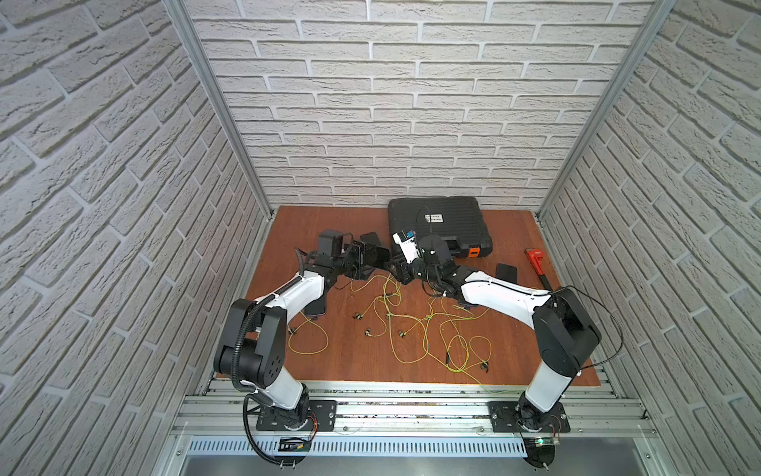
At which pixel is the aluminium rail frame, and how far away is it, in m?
(465, 407), 0.788 m
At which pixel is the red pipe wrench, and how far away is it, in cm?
(535, 255), 107.7 cm
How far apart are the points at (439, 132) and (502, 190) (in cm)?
39.3
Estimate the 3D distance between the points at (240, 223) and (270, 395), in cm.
70.0
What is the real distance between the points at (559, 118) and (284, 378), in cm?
109.5
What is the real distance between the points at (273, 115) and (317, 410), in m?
0.902
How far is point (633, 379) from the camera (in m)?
0.804
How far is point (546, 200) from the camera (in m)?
1.197
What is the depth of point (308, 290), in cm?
60.5
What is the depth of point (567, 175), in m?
1.077
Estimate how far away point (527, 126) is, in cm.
97.8
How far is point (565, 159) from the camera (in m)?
1.068
